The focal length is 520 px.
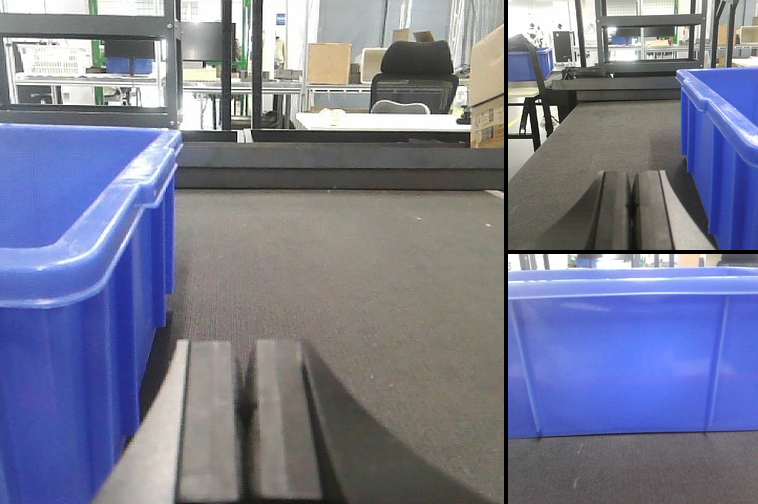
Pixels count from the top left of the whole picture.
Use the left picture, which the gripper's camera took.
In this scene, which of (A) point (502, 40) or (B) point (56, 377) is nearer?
(B) point (56, 377)

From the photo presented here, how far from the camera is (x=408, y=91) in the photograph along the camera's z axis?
286.0 centimetres

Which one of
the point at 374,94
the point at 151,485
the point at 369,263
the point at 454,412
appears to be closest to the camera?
the point at 151,485

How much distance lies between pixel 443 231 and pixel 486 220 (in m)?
0.10

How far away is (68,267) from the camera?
184 millimetres

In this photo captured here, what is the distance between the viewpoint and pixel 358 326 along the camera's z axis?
0.49 metres

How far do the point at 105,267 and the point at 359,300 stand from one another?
0.38 m

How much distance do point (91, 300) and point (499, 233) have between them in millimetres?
699

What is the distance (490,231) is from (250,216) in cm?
35.6

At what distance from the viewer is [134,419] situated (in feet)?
0.96

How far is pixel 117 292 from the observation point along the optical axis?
0.863 ft

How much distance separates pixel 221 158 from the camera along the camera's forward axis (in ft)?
3.15

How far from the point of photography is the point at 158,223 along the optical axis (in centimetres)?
37.8

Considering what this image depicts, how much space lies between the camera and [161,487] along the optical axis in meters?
0.07

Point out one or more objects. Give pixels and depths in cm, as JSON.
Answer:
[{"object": "conveyor", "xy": [374, 273], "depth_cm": 61.7}, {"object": "blue bin", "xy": [27, 285], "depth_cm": 17.7}, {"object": "office chair", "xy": [411, 80], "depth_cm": 284.7}]

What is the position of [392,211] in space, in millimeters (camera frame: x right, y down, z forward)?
(232, -67, 867)

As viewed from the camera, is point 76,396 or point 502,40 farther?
point 502,40

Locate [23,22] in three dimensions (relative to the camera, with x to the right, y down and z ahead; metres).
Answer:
(-0.661, -0.665, 1.471)
